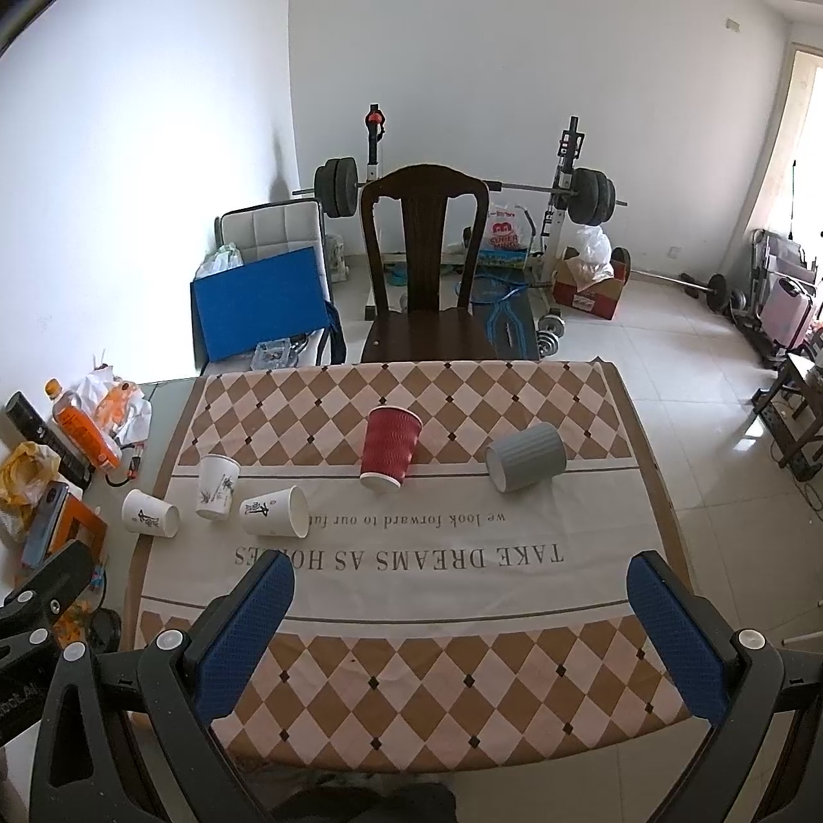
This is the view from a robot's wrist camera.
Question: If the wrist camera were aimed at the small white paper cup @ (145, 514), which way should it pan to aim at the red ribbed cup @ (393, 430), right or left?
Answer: right

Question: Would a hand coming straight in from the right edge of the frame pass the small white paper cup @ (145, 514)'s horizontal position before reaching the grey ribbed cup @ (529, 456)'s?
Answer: no

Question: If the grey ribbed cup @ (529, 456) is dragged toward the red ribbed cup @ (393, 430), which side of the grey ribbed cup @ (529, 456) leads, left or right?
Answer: left

